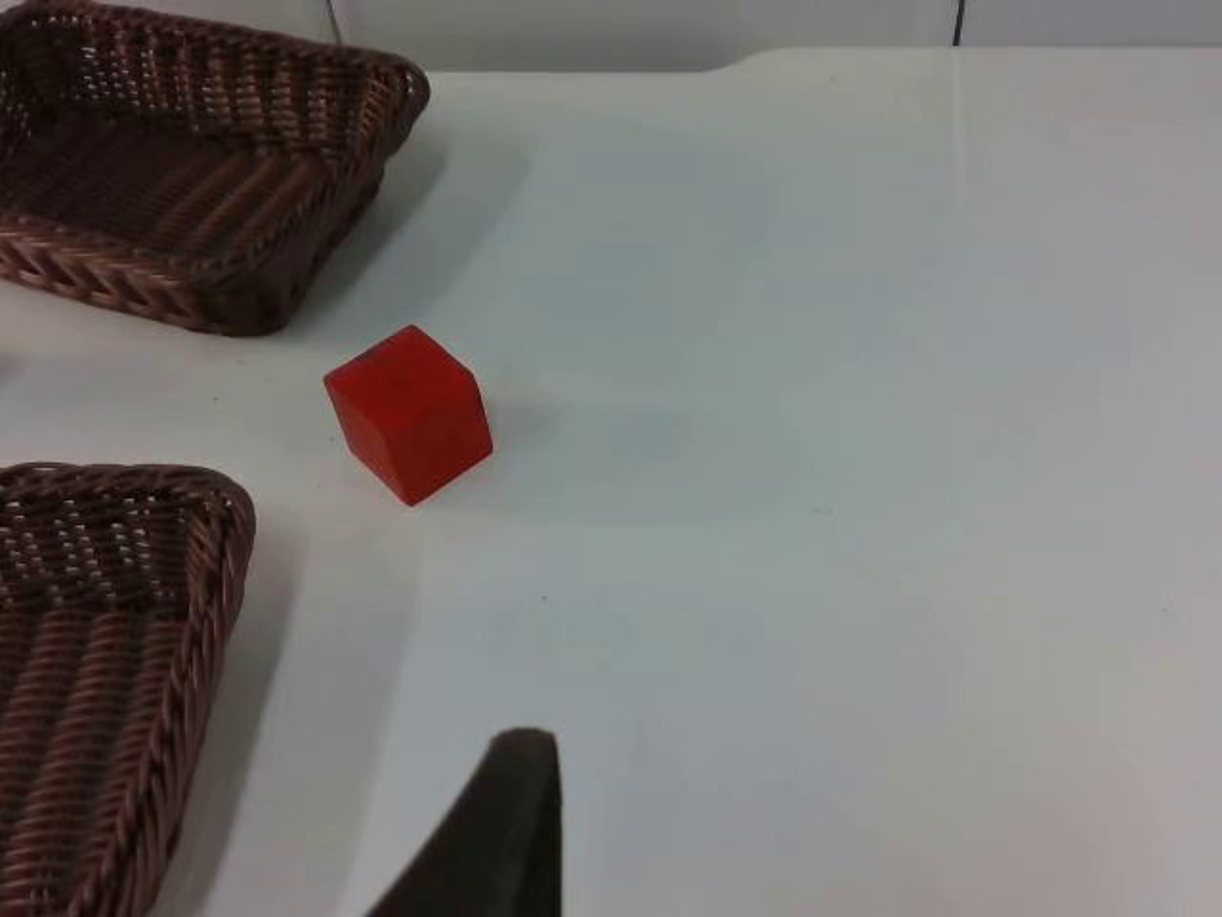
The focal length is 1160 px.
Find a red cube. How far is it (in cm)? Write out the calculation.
Location: (409, 405)
Edge pixels: (374, 348), (450, 478)
Size in the image = sqrt((450 - 374)^2 + (478 - 348)^2) = 151 px
Real size: about 6.5 cm
Distance from the camera = focal length * real size / size in the image = 1160 * 6.5 / 151 = 49.9 cm
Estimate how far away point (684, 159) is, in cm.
66.5
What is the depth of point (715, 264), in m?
0.603
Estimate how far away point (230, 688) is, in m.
0.457
